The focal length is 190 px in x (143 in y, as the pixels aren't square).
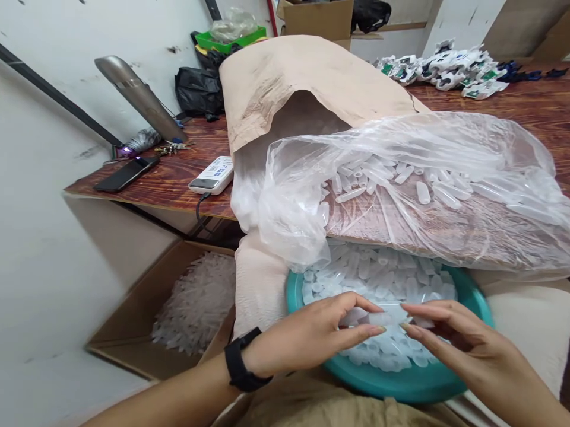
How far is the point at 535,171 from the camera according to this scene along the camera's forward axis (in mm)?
275

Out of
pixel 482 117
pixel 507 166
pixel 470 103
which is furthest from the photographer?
pixel 470 103

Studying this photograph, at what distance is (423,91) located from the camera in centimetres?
64.0

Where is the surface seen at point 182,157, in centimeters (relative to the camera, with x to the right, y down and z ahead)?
(-28.9, -21.1, 56.4)

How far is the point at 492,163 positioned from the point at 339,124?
0.284m

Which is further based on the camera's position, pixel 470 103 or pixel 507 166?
pixel 470 103

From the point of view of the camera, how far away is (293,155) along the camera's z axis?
1.011 ft

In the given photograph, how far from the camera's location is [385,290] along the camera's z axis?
330 millimetres

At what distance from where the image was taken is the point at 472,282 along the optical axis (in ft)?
0.912

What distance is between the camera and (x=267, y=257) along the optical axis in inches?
13.35

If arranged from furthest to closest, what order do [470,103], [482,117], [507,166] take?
[470,103]
[507,166]
[482,117]

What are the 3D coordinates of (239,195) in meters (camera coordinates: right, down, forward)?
(-0.078, -0.041, 0.336)

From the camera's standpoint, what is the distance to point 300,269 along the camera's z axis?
0.319m

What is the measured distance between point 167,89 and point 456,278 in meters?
1.101

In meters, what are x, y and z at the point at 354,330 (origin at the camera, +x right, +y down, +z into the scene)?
(0.080, 0.177, 0.208)

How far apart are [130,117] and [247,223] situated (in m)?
0.628

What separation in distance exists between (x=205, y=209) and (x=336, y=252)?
0.982ft

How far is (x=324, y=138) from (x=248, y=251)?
27.9cm

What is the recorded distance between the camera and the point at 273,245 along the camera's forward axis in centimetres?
27.9

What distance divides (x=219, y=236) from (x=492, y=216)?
3.694 ft

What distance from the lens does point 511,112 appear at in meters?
0.459

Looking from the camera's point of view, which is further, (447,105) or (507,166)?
(447,105)

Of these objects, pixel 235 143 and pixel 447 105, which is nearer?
pixel 235 143
